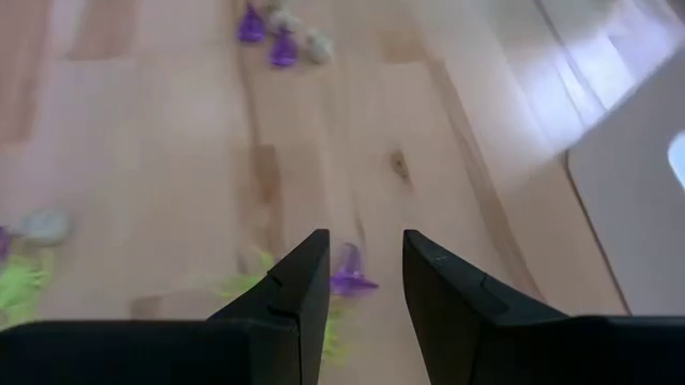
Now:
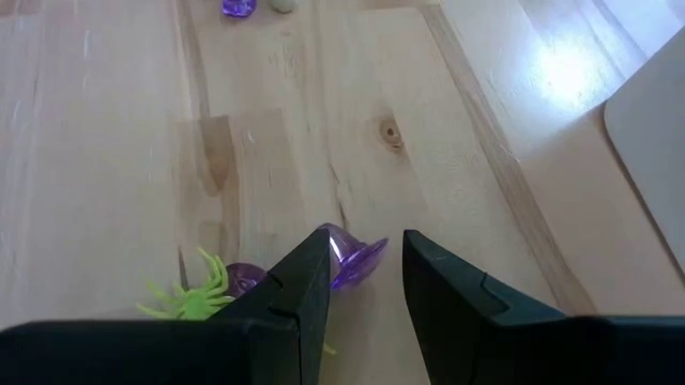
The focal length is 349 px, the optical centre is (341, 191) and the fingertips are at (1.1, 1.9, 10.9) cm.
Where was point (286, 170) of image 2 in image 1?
[318, 191]
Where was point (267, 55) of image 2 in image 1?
[304, 97]
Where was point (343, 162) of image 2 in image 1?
[362, 187]
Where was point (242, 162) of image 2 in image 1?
[285, 182]
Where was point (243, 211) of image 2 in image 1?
[285, 220]
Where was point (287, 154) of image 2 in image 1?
[319, 178]
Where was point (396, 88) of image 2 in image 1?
[405, 127]
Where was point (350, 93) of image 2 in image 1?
[369, 131]
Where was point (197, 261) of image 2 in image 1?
[252, 255]
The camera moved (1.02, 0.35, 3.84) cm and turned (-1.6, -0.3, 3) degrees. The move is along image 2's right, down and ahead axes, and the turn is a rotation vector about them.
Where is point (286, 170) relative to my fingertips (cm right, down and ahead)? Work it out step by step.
In image 1: (318, 191)
Lens distortion: small
Corrected for the turn = (318, 191) rotated by (1.6, 0.3, -3) degrees = (320, 182)
Parallax in x = 320 - 286 = 34 px
Pixels from centre = 320 - 341 = -21 px
Depth = (focal length * move right - pixels from centre * move ahead) / parallax = (349 * 1.02 - (-21) * 3.84) / 34 = (355.98 - (-80.64)) / 34 = 436.62 / 34 = 12.8 cm
Right of the camera = (x - centre x) * depth / focal length = (286 - 341) * 12.8 / 349 = -2.0 cm
Down from the camera = (y - centre y) * depth / focal length = (170 - 191) * 12.8 / 349 = -0.8 cm
From the fingertips = (right, down, depth) - fingertips = (-2.0, -0.8, 12.8) - (1.1, 1.9, 10.9) = (-3.1, -2.7, 1.9) cm
Between the fingers? no
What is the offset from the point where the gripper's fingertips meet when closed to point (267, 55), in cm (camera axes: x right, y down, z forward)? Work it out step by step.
In image 1: (304, 97)
Lens distortion: small
Corrected for the turn = (304, 97) rotated by (1.6, 0.3, -3) degrees = (300, 89)
Parallax in y = 89 - 55 = 34 px
Pixels from centre = 89 - 191 = -102 px
Depth = (focal length * move down - pixels from centre * move ahead) / parallax = (349 * 0.35 - (-102) * 3.84) / 34 = (122.15 - (-391.68)) / 34 = 513.83 / 34 = 15.1 cm
Right of the camera = (x - centre x) * depth / focal length = (267 - 341) * 15.1 / 349 = -3.2 cm
Down from the camera = (y - centre y) * depth / focal length = (55 - 191) * 15.1 / 349 = -5.9 cm
From the fingertips = (right, down, depth) - fingertips = (-3.2, -5.9, 15.1) - (1.1, 1.9, 10.9) = (-4.3, -7.8, 4.2) cm
Between the fingers? no
